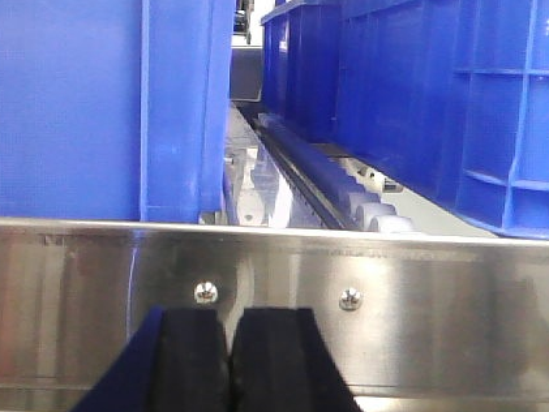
- Compare the depth of point (410, 18) and the steel rail at (13, 314). Which is farther?
= point (410, 18)
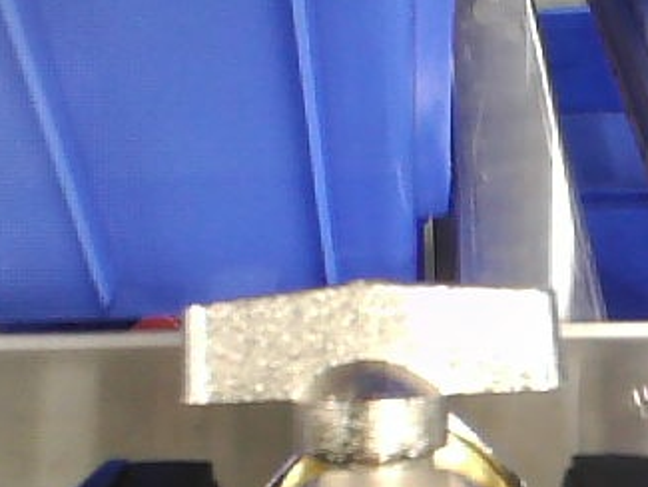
- Compare the depth of the blue box at (56, 64) and the flat silver handle at (367, 348). Which is farther?
= blue box
